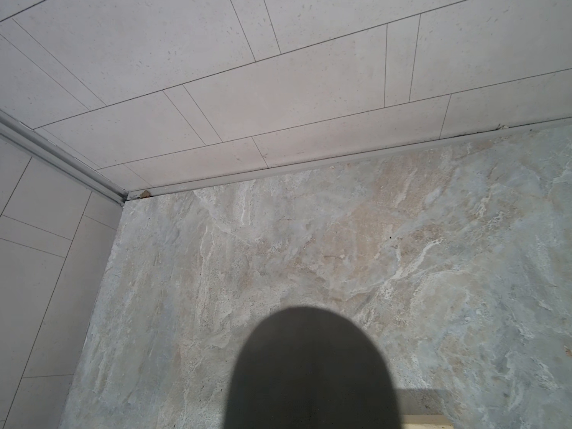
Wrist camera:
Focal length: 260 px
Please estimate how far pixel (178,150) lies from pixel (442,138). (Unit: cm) About 51 centimetres apart.
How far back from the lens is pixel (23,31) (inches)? I'd say 14 inches.
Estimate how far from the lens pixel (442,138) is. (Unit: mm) 469 millimetres from the camera.
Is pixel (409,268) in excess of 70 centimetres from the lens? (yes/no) no
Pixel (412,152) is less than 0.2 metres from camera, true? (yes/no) no
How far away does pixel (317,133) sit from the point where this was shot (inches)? About 19 inches from the camera.
